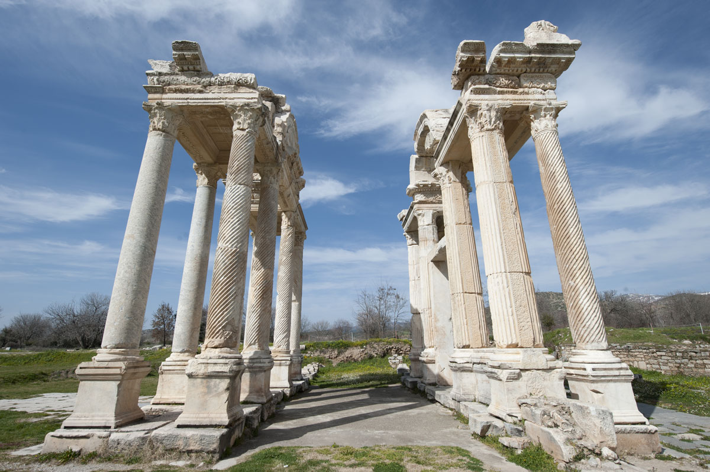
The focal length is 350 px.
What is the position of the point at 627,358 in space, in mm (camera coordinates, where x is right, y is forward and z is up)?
(15541, 19844, -6969)

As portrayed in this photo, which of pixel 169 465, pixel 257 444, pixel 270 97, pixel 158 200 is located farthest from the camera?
pixel 270 97

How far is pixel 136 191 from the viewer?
319 inches

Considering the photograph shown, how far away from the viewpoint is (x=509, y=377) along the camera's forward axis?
7.14 meters

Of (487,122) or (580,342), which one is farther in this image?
(487,122)

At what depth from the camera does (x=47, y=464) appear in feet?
18.4

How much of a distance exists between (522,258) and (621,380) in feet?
9.82

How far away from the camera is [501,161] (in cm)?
915

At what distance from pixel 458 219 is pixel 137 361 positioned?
9.41 metres

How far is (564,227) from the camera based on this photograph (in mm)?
8195

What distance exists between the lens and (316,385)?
18969 millimetres

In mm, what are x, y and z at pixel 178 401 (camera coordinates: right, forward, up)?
(-4878, 9609, -4584)

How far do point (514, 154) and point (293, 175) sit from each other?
357 inches

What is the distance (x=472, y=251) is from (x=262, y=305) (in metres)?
6.93

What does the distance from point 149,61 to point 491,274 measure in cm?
1073

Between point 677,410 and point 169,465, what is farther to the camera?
point 677,410

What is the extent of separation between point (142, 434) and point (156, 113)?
7350 millimetres

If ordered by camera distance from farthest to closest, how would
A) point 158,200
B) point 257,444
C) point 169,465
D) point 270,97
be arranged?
point 270,97 → point 158,200 → point 257,444 → point 169,465

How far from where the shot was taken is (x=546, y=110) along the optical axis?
9.27 meters

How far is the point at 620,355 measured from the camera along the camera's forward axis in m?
19.8

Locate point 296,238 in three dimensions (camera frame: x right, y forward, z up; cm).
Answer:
(-319, 1906, -15)

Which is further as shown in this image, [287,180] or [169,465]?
[287,180]

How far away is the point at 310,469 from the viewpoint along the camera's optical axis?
527 cm
